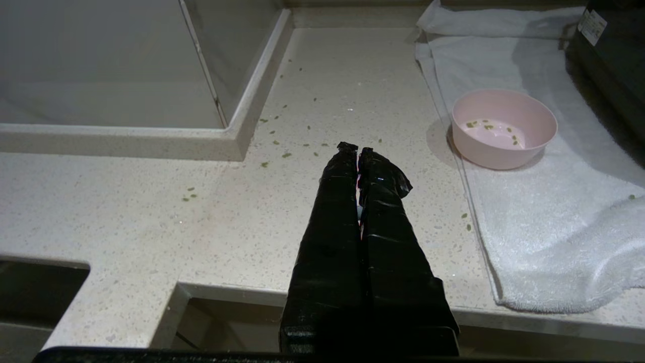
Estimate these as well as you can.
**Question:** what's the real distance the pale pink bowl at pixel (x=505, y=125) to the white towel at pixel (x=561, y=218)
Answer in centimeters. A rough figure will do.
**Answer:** 16 cm

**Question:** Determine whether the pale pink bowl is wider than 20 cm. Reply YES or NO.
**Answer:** NO

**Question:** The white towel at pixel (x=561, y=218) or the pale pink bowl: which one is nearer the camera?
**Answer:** The white towel

